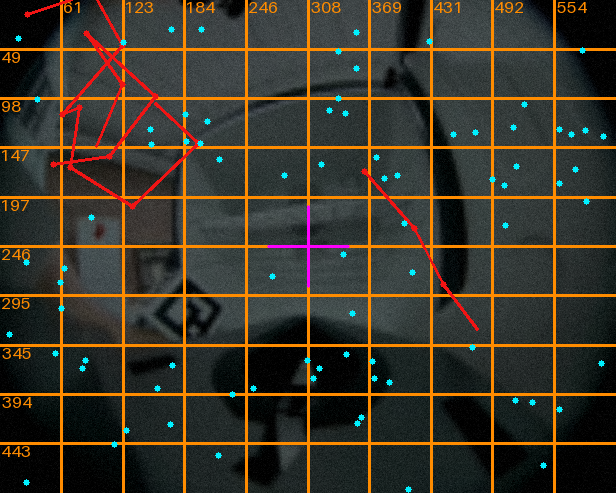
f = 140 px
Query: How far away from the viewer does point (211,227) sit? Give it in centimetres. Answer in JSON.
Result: {"estimate_cm": 25.1}
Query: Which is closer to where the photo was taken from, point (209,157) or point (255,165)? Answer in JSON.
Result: {"estimate": "point (209,157)"}
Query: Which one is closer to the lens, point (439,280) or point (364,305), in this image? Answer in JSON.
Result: {"estimate": "point (439,280)"}
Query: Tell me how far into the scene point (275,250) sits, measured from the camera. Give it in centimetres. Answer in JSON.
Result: {"estimate_cm": 38.9}
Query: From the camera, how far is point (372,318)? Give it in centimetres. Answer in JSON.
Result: {"estimate_cm": 31.7}
